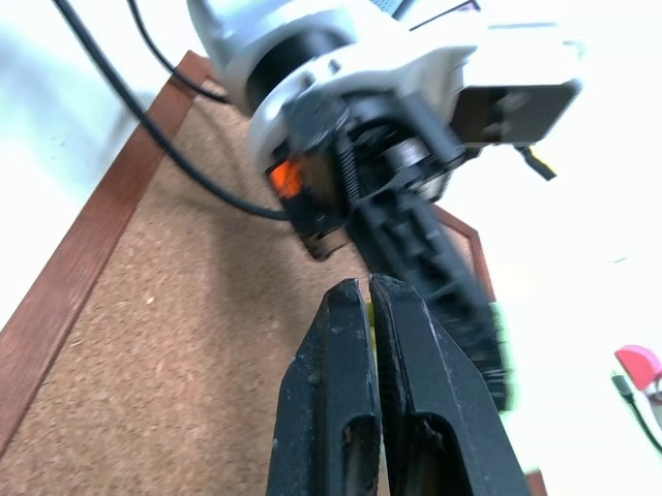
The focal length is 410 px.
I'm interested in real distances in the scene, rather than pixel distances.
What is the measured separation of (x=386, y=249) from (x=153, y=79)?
0.177m

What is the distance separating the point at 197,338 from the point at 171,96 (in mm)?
143

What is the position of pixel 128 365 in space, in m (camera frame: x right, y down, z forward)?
(-0.067, 0.040, 0.137)

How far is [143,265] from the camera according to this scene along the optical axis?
16.1cm

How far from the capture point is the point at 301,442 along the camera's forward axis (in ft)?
0.189

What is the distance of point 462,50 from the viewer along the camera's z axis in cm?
14.1

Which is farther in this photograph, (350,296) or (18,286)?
(18,286)

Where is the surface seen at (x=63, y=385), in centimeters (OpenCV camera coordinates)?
(-8.0, 4.2, 12.2)

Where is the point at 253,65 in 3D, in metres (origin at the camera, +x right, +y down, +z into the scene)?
(-0.028, -0.072, 0.159)

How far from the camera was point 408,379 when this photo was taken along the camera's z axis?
6.4 cm

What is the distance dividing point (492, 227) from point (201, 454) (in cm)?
36.7

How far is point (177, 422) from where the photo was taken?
137 millimetres

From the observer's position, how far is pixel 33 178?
154 mm

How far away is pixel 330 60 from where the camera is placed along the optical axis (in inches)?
5.02

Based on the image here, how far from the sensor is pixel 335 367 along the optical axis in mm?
65

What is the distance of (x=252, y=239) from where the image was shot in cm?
20.4

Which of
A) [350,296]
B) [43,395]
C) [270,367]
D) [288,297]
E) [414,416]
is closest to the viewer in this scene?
[414,416]

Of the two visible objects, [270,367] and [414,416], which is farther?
[270,367]

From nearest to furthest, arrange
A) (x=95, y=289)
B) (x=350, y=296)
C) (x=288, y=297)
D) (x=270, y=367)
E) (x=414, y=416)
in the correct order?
(x=414, y=416), (x=350, y=296), (x=95, y=289), (x=270, y=367), (x=288, y=297)

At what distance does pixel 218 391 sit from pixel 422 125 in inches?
4.73

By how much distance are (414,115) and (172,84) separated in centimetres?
16.0

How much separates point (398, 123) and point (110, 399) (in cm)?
12.9

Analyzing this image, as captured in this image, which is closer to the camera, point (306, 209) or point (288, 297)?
point (306, 209)
